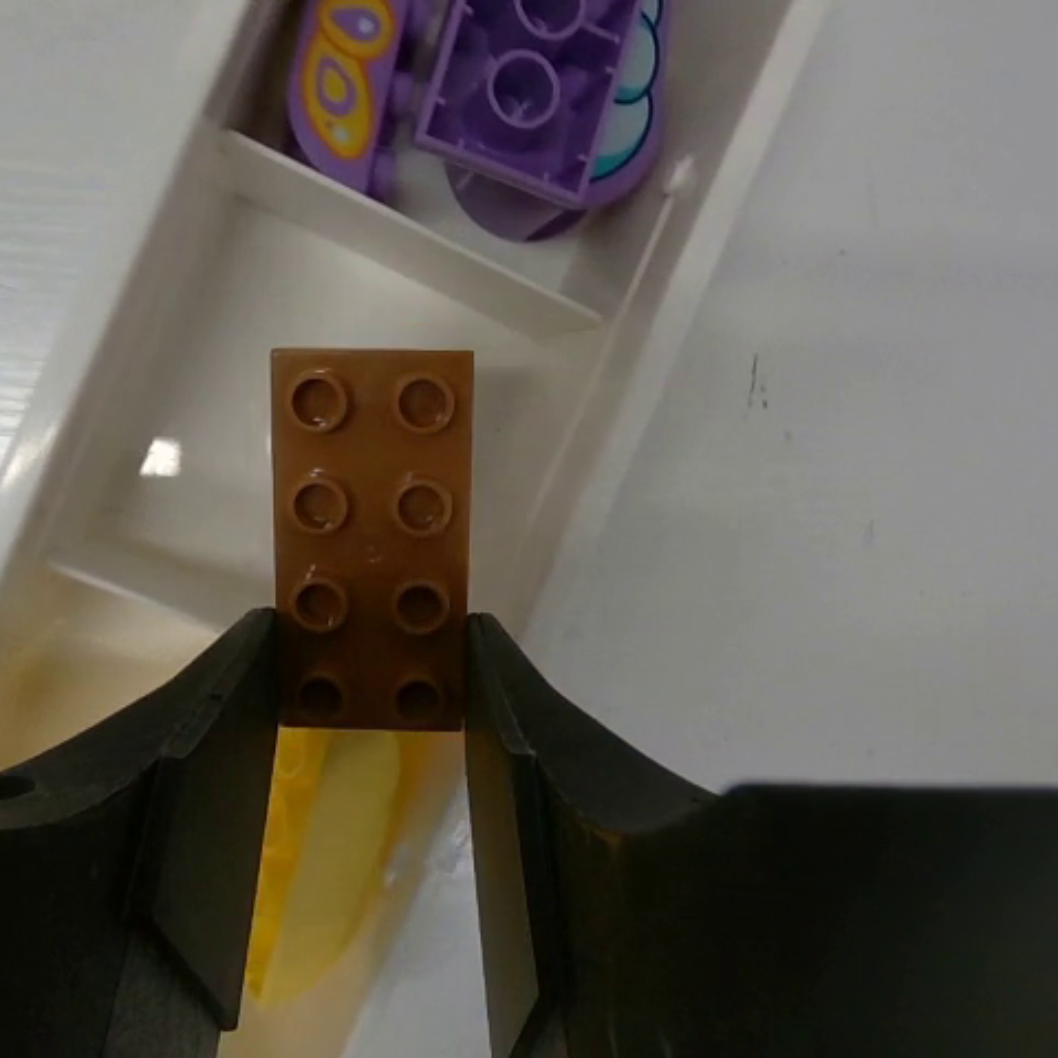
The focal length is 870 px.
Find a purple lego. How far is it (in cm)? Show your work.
Location: (525, 78)
Edges: (437, 60), (610, 106)
Span in pixels = √((610 − 437)² + (106 − 60)²) = 179 px
True span ≈ 3.1 cm
Depth = focal length × true span ÷ span in pixels = 870 × 3.1 ÷ 179 = 15.1 cm
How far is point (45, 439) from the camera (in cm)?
13.7
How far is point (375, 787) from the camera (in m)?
0.16
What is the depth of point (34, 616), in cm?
19.3
